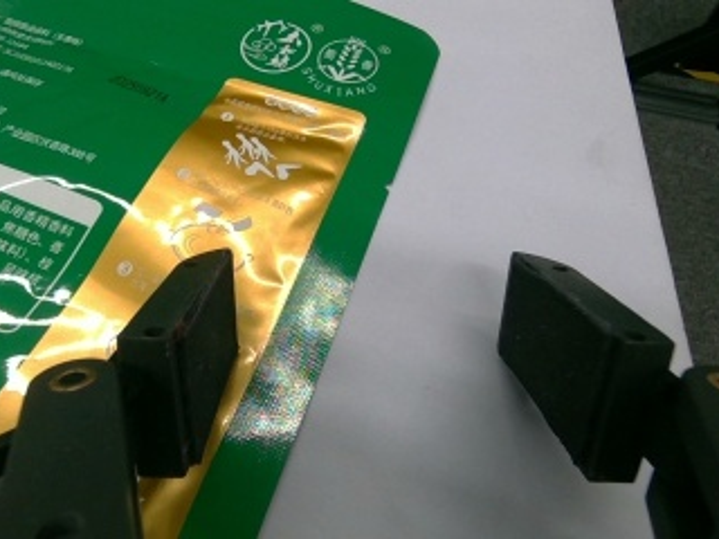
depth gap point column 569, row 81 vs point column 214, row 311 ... 3.6 inches.
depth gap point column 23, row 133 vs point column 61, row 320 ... 0.8 inches.
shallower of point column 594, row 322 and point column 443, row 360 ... Point column 594, row 322.
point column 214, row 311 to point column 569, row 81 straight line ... 5.9 inches.
